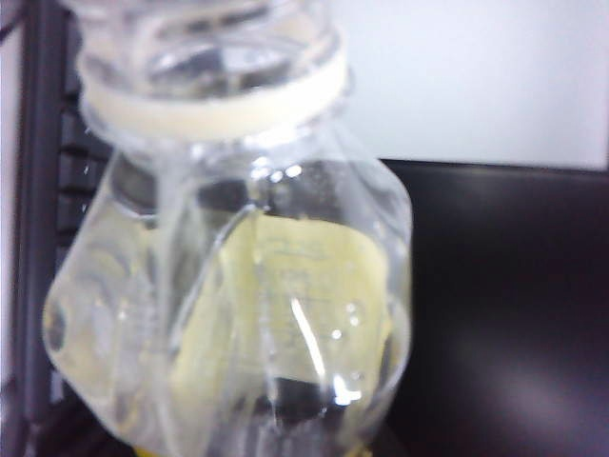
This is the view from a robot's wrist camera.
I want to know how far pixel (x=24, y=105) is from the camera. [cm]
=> I'd estimate 19.3cm.
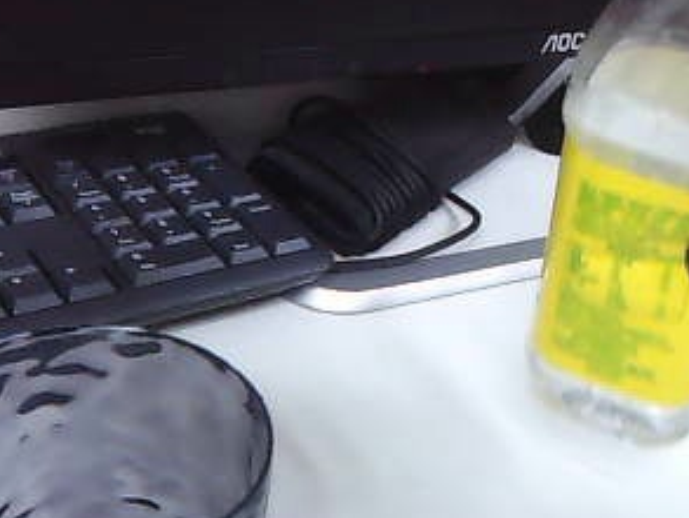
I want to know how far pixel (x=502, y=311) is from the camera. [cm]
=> I'd estimate 45.8cm.
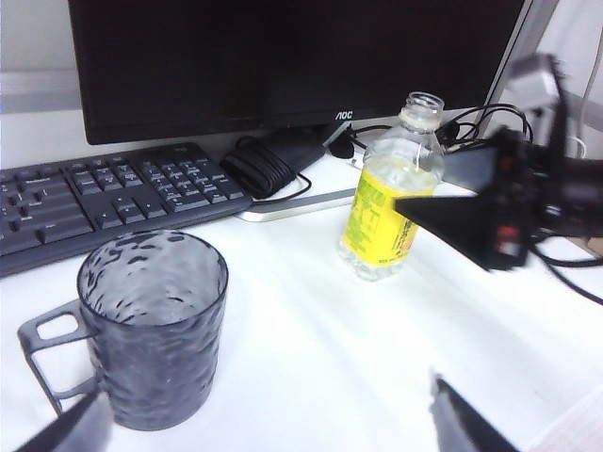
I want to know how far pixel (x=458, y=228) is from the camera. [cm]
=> I'd estimate 31.5cm.
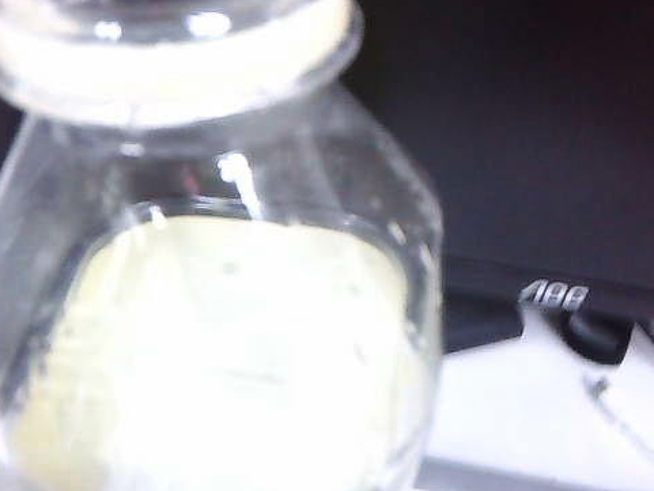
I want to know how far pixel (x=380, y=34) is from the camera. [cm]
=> I'd estimate 17.8cm.
